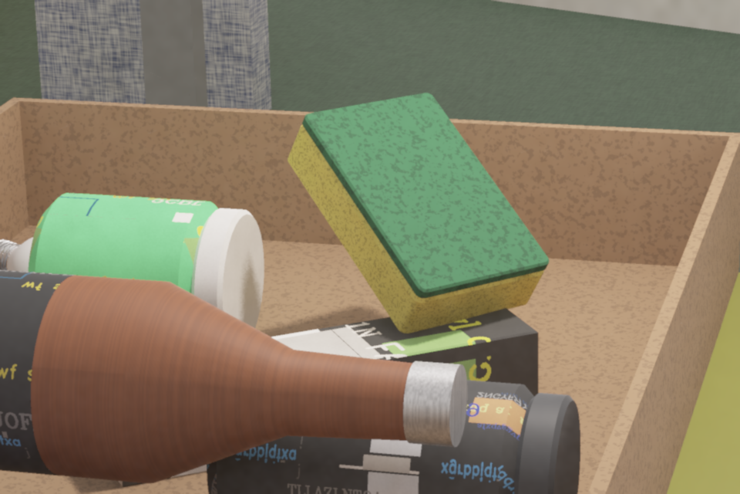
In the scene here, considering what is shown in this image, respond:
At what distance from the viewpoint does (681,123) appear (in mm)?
4147

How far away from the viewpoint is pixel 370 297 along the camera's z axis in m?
1.186

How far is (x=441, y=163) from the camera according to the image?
1.074 meters

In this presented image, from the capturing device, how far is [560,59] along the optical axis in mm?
4575

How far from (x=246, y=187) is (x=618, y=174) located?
0.668 feet

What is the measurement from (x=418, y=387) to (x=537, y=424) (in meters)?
0.062

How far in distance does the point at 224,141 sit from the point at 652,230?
23.5cm

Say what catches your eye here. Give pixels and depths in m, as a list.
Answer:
- bottle (184,384): 0.845 m

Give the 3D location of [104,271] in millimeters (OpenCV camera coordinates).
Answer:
(-123, 11, 1083)

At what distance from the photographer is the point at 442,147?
1.082 meters

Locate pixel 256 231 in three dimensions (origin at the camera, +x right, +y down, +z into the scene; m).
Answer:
(-0.054, -0.008, 1.119)

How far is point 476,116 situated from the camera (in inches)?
166.20

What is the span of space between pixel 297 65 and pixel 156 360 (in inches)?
148.00

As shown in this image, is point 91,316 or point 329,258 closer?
point 91,316

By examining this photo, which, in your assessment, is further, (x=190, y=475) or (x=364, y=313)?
(x=364, y=313)

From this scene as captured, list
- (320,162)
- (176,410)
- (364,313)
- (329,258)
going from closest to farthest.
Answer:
(176,410) → (320,162) → (364,313) → (329,258)

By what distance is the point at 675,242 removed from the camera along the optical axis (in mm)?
1213

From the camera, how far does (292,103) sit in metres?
4.329
